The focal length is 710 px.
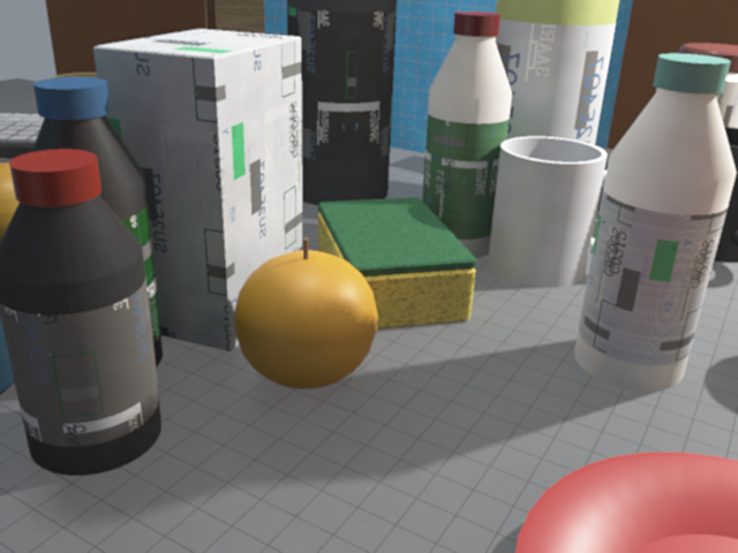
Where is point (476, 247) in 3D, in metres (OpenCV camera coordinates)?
(0.077, -0.021, 0.507)

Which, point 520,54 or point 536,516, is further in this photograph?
point 520,54

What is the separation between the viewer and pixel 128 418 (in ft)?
0.958

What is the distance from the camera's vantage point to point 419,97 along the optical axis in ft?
5.055

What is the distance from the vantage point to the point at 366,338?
0.335 metres

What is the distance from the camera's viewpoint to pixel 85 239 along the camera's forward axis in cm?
26.2

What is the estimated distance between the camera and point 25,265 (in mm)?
256

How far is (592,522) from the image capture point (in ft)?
0.861

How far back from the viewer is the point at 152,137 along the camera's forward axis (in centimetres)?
34.6

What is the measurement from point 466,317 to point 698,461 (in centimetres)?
15.9

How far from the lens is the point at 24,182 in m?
0.253

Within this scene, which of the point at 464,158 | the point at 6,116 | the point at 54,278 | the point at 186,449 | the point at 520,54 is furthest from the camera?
the point at 6,116

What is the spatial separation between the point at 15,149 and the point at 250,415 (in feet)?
1.633

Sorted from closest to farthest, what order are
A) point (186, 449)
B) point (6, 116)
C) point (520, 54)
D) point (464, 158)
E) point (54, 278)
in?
point (54, 278) < point (186, 449) < point (464, 158) < point (520, 54) < point (6, 116)

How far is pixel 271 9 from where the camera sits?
5.443 ft

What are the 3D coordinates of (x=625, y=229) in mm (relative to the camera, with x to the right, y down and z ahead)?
(121, -22, 337)

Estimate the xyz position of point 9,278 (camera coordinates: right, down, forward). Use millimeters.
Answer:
(-130, 1, 257)

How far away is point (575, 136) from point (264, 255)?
267 mm

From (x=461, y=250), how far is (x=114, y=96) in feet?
0.672

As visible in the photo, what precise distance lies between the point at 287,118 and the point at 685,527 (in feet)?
0.915

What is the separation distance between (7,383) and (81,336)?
100 mm
